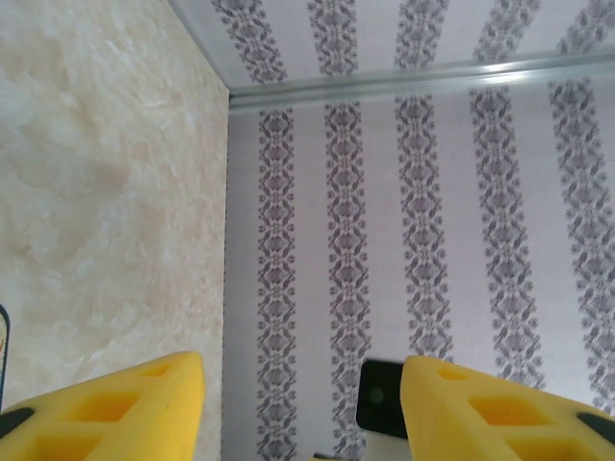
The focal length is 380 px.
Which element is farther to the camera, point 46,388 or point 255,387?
point 255,387

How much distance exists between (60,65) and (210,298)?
0.364 m

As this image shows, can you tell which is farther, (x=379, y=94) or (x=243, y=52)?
(x=379, y=94)

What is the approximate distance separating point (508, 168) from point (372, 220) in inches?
9.97

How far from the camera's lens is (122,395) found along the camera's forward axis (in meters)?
0.070

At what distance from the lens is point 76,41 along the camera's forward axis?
31.9cm

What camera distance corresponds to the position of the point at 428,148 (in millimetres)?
699

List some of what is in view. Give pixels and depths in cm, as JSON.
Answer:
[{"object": "metal rail", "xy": [461, 77], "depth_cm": 69.7}]

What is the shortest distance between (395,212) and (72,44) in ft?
1.745

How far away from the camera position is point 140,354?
0.387m

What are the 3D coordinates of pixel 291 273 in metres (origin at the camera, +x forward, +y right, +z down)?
(0.697, -0.030, 0.080)

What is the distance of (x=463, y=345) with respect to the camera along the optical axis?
62.9cm

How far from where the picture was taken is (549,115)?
2.212 feet

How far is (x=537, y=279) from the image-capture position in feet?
2.067

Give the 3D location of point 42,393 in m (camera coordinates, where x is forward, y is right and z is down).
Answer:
(0.267, -0.192, 0.118)

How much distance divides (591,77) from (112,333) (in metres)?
0.844

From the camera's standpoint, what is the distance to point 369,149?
718 millimetres

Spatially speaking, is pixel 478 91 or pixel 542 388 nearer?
pixel 542 388
